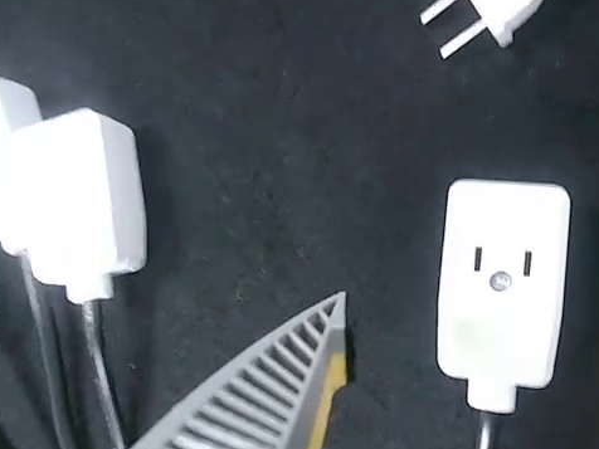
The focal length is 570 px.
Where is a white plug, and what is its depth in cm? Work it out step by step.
Position in the image: (503, 254)
Edges: (491, 412), (510, 182)
Size in the image = √((510 − 491)² + (412 − 182)²) = 231 px
Real size ≈ 5.9 cm
Distance from the camera = focal length × real size / size in the image = 570 × 5.9 / 231 = 14.6 cm
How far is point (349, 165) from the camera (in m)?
0.176
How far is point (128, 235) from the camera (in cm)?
17.8
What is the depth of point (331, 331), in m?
0.113
